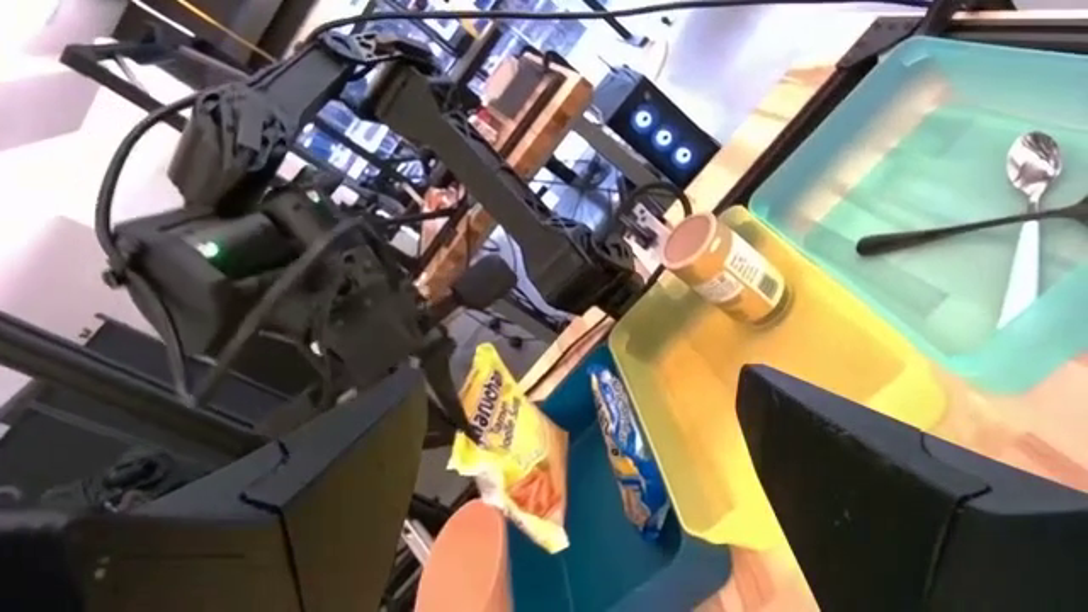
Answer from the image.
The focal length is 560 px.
(1) Estimate depth: the small spice jar. Use millimetres.
Solution: Around 446 mm.
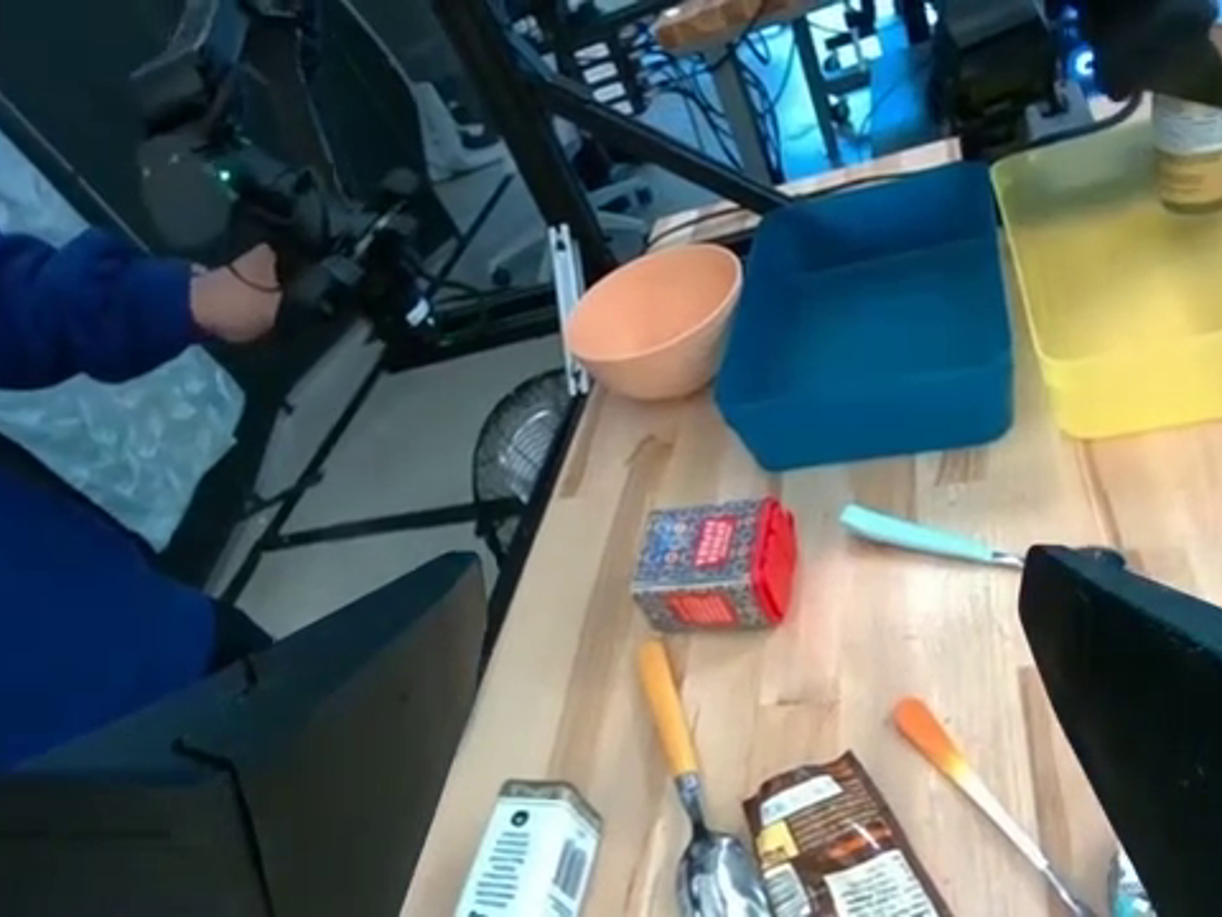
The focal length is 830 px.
(2) Estimate depth: the blue bin at (866, 360). Use millimetres.
Solution: Around 614 mm.
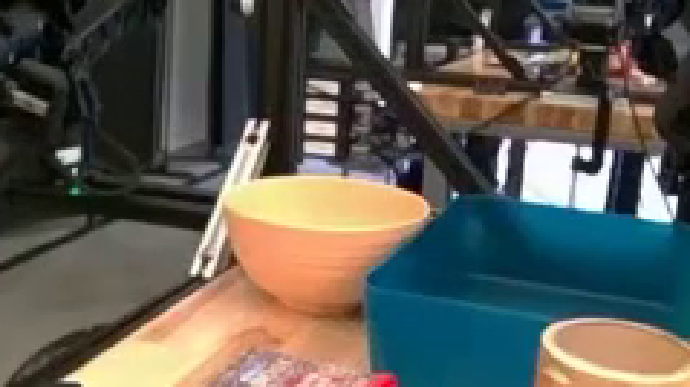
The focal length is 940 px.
(3) Estimate depth: the peach bowl. Use millimetres.
Solution: Around 625 mm.
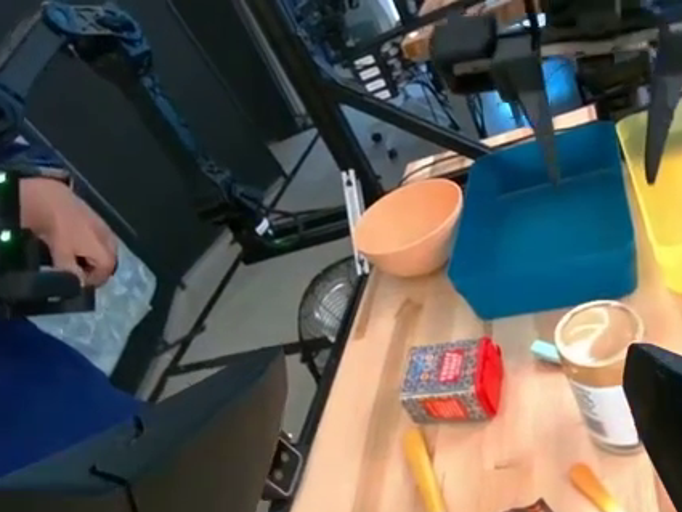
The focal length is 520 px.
(4) Estimate depth: the blue bin at (544, 241). Use millimetres.
Solution: Around 624 mm.
